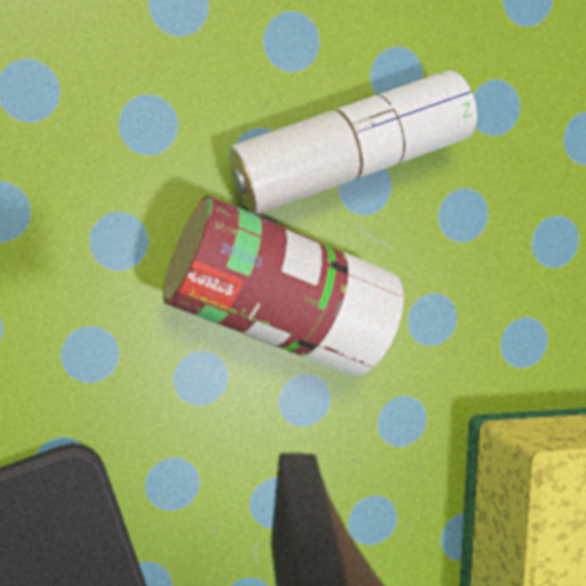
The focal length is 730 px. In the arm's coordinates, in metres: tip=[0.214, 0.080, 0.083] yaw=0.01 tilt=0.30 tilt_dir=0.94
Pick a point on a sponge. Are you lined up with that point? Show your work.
Sponge: at (575, 548)
Spot straight below the gripper: (87, 333)
Gap right in the image: about 0.143 m
Gap up in the image: about -0.058 m
Image right, in the arm's axes = (cos(yaw), sin(yaw)) = (cos(0.01), sin(0.01)) = (1.000, 0.010)
Image up, in the arm's axes = (-sin(yaw), cos(yaw)) = (-0.010, 1.000)
Move = gap right * image right + gap up * image up = 0.143 * (1.000, 0.010) + (-0.058) * (-0.010, 1.000) = (0.144, -0.057) m
New position = tip + move = (0.214, 0.080) + (0.144, -0.057) = (0.358, 0.023) m
Distance to move = sqrt(0.144^2 + (-0.057)^2) = 0.155 m
Lined up (within 0.02 m)? 0.155 >= 0.02, so no
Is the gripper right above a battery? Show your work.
Battery: at (283, 288)
Spot straight below the gripper: (87, 333)
Gap right in the image: about 0.049 m
Gap up in the image: about 0.019 m
Image right, in the arm's axes = (cos(yaw), sin(yaw)) = (cos(0.01), sin(0.01)) = (1.000, 0.010)
Image up, in the arm's axes = (-sin(yaw), cos(yaw)) = (-0.010, 1.000)
Move = gap right * image right + gap up * image up = 0.049 * (1.000, 0.010) + 0.019 * (-0.010, 1.000) = (0.049, 0.019) m
New position = tip + move = (0.214, 0.080) + (0.049, 0.019) = (0.263, 0.099) m
Distance to move = sqrt(0.049^2 + 0.019^2) = 0.053 m
Lined up (within 0.02 m)? 0.053 >= 0.02, so no
